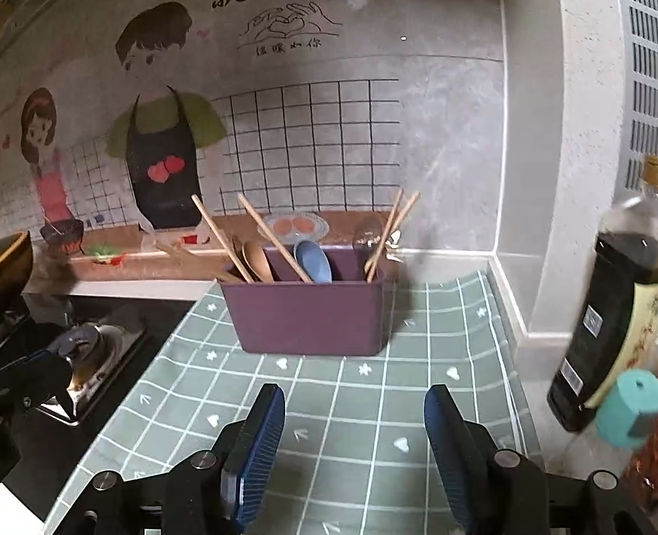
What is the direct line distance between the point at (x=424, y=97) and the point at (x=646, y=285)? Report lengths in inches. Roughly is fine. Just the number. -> 14
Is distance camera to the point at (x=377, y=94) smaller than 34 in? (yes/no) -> yes
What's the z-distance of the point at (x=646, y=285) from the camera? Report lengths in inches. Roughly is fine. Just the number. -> 7
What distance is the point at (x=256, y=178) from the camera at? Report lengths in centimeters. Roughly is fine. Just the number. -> 52
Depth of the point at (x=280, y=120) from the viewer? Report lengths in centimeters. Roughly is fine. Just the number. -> 47
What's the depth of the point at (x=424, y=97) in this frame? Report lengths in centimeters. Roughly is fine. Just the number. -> 42
